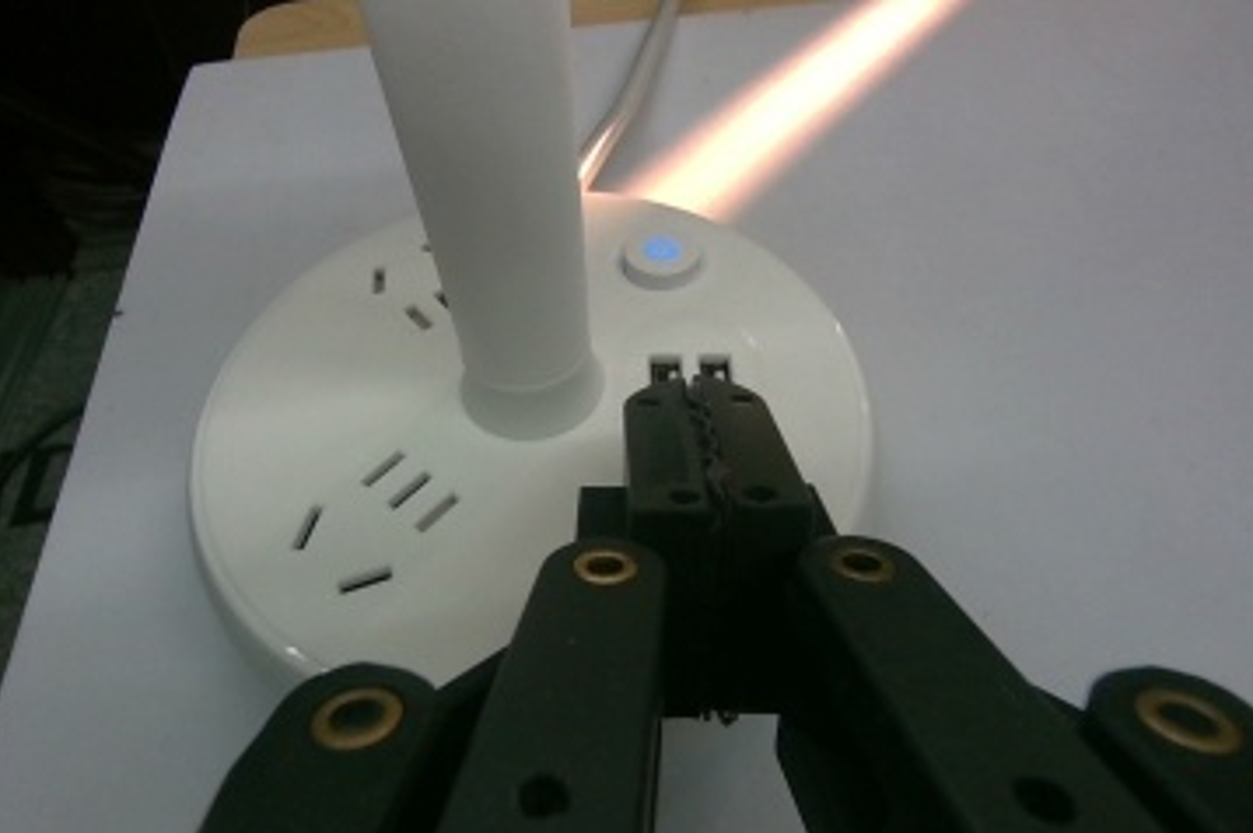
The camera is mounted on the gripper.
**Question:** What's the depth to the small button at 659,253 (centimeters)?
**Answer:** Somewhere near 15.1 centimeters.

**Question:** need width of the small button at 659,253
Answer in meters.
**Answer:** Around 0.015 meters, I'd say.

